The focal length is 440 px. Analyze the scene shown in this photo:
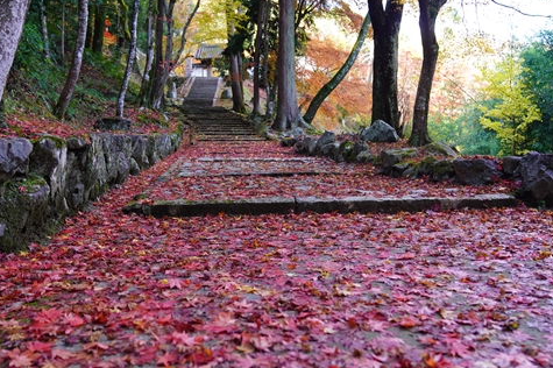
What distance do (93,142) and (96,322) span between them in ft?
13.0

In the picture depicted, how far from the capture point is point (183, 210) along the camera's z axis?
573cm

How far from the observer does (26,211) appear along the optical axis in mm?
3918

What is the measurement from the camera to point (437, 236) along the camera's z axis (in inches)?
185

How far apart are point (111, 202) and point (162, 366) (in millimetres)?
4849

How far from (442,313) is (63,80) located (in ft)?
41.6

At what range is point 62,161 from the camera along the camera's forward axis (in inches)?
185

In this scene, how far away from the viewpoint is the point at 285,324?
2.49m

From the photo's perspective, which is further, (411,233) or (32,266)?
(411,233)

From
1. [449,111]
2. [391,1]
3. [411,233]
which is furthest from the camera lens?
[449,111]

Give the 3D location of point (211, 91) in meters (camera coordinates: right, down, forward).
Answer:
(-5.08, -7.14, 34.70)

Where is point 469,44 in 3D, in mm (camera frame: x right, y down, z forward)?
(5179, -3715, 12234)

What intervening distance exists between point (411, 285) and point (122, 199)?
4834 mm

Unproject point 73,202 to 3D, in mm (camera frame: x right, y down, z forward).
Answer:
(-2452, 223, 5306)

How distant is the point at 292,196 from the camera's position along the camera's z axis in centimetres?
642

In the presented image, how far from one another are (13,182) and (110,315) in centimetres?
196

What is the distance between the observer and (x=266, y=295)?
2990 mm

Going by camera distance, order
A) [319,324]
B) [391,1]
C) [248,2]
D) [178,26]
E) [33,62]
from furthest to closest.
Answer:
1. [178,26]
2. [248,2]
3. [391,1]
4. [33,62]
5. [319,324]

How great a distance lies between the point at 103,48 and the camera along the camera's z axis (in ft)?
74.1

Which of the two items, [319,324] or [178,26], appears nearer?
[319,324]

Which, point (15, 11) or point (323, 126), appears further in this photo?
point (323, 126)

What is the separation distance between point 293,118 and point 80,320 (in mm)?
15951

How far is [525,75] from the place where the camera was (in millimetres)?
21072
